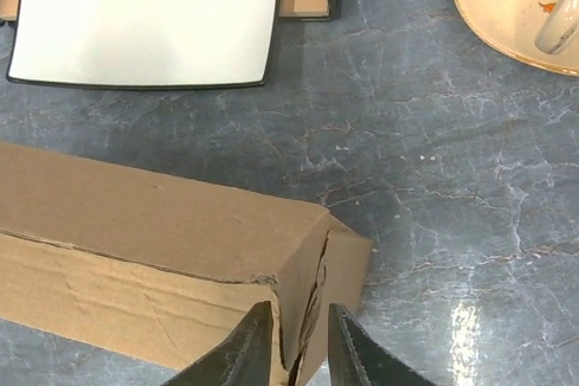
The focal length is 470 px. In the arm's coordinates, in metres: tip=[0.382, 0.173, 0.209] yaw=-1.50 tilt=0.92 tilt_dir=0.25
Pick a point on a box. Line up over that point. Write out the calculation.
Box: at (107, 237)
Going straight down, the gripper lands at: (301, 312)
Error right in the picture ~ -0.062 m
Error up in the picture ~ 0.024 m
Picture right, in the arm's axes = (cos(yaw), sin(yaw)) = (cos(-1.50), sin(-1.50)) = (0.071, -0.997)
Picture up, in the arm's axes = (-sin(yaw), cos(yaw)) = (0.997, 0.071)
Move = error right * picture right + error up * picture up = -0.062 * (0.071, -0.997) + 0.024 * (0.997, 0.071) = (0.020, 0.064) m
Goal = tip + move = (0.382, 0.173) + (0.020, 0.064) = (0.402, 0.237) m
Distance to move = sqrt(0.020**2 + 0.064**2) = 0.067 m
Lined up before the move (within 0.02 m)? 0.067 >= 0.02, so no
